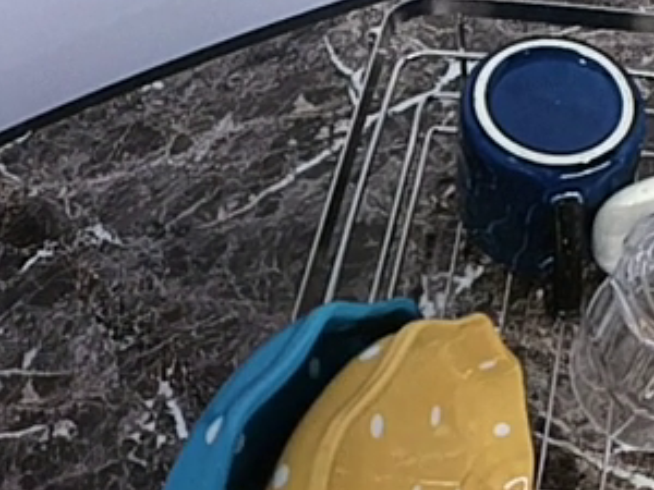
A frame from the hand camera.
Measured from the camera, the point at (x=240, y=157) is 0.47 metres away.
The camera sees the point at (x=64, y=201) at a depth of 0.49 metres.
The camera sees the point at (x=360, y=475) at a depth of 0.21 metres.
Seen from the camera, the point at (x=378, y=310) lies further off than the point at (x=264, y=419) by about 0.05 metres.
